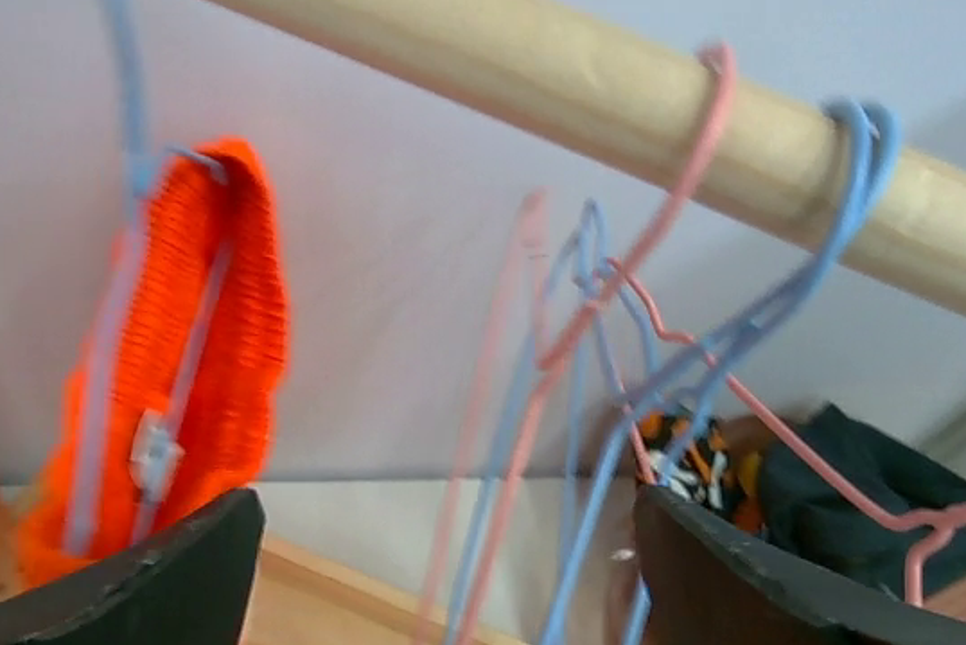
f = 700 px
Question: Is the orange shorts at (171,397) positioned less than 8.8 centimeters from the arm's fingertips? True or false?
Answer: false

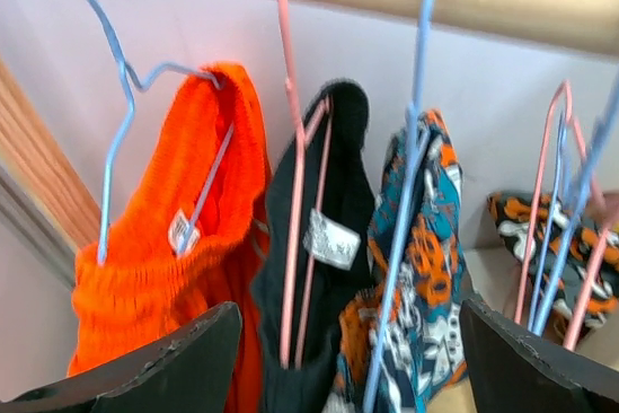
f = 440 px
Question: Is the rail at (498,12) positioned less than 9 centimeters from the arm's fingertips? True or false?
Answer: false

